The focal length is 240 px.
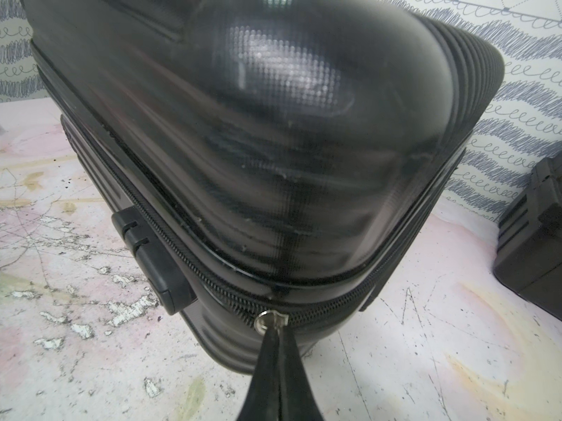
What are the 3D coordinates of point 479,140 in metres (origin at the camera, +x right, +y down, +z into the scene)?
(0.352, -0.116, 0.428)

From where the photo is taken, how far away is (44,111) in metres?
0.389

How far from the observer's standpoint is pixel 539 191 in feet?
1.032

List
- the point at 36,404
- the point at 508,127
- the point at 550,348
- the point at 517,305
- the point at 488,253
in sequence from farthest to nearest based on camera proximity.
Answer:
the point at 508,127 → the point at 488,253 → the point at 517,305 → the point at 550,348 → the point at 36,404

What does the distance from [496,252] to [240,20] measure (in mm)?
466

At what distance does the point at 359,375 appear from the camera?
0.672 feet

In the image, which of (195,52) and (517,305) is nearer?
(195,52)

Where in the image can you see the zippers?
(324,310)

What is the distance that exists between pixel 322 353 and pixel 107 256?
22.3 centimetres

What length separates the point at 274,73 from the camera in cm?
5.5

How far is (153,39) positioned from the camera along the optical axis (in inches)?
2.51

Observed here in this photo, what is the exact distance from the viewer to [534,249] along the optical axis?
11.16 inches

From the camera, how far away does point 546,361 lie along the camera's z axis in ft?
0.833

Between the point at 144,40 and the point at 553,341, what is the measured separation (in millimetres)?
439

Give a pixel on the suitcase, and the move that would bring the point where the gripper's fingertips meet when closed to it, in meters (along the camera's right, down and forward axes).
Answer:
[269,127], offset (-0.001, -0.068, -0.038)

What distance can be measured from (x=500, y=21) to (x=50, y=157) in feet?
2.223

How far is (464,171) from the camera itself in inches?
18.06

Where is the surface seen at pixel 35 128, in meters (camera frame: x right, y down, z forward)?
(-0.380, -0.118, 0.351)

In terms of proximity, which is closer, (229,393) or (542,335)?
(229,393)
